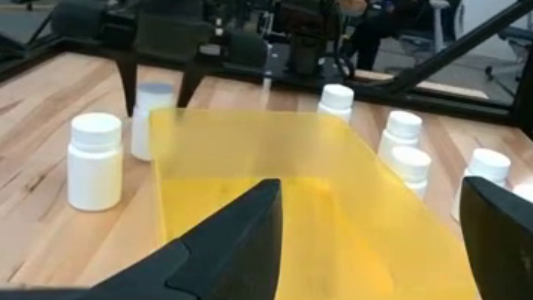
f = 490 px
### Find the depth of the bottle at (95, 153). Measure in inches. Tell me briefly.
Close to 14.3 inches.

### How far apart are the yellow basket at (378, 267) and the bottle at (95, 153) in real space, point to point in inches? Tell me briefly.
Best guess: 9.3 inches.

